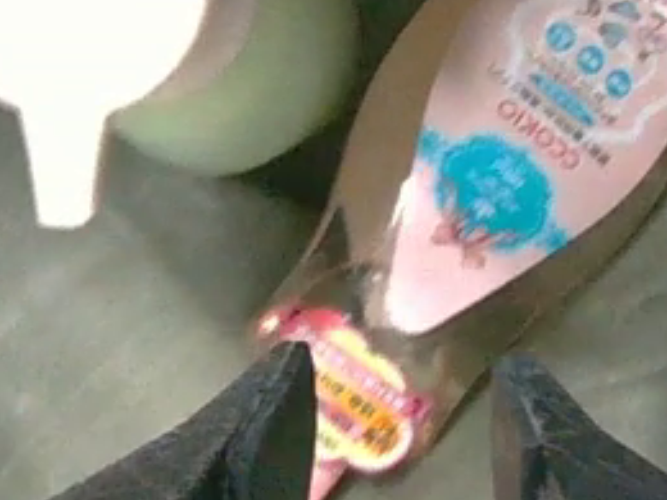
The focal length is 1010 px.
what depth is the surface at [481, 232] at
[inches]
10.9
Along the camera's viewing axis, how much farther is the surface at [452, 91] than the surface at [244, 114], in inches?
1.7
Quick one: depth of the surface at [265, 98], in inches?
9.2
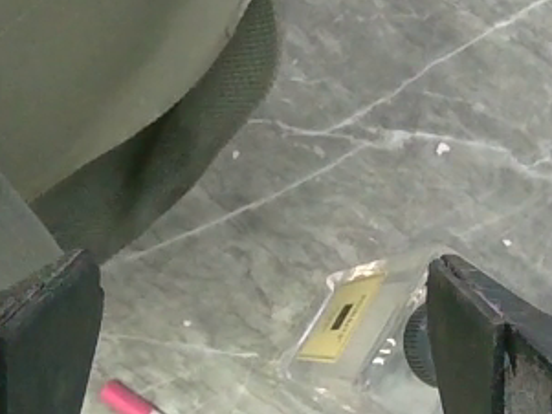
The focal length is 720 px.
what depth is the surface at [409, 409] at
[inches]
11.5
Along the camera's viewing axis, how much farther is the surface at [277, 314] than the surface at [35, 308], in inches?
13.0
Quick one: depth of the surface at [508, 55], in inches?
20.0
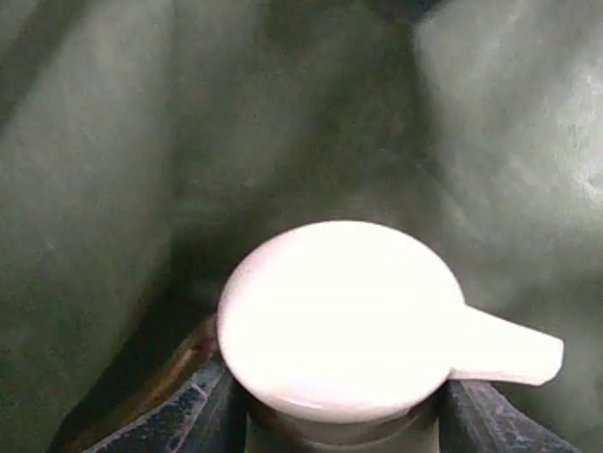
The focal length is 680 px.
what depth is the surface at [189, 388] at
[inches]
4.5
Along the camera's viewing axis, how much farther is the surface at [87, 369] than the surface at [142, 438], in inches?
5.4
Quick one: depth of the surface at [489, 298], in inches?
10.8
